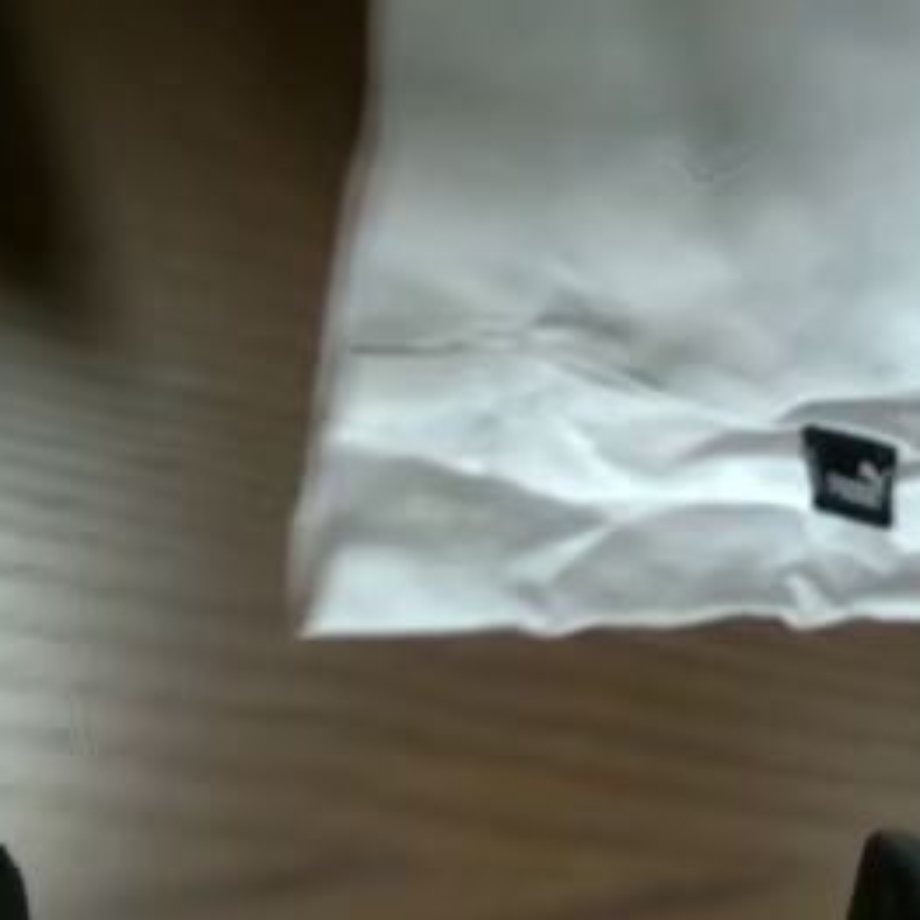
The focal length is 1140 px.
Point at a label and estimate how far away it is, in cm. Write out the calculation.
Pixel: (848, 473)
Endpoints: (845, 517), (851, 430)
Size in pixels = sqrt((851 - 845)^2 + (517 - 430)^2) = 87 px
Real size: about 1.4 cm
Distance = focal length * real size / size in pixels = 1140 * 1.4 / 87 = 18.3 cm
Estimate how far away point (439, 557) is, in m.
0.156
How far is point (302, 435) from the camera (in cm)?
14.4
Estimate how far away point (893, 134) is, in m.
0.148
